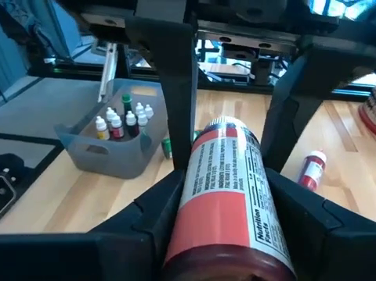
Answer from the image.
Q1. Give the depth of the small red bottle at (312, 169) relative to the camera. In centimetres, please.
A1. The small red bottle at (312, 169) sits about 37 centimetres away.

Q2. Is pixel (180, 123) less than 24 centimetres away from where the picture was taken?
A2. Yes.

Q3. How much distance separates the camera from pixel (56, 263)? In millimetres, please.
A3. 36 millimetres.

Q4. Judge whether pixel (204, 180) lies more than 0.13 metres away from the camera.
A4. No.

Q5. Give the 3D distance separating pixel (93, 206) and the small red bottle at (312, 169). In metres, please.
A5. The distance is about 0.33 metres.

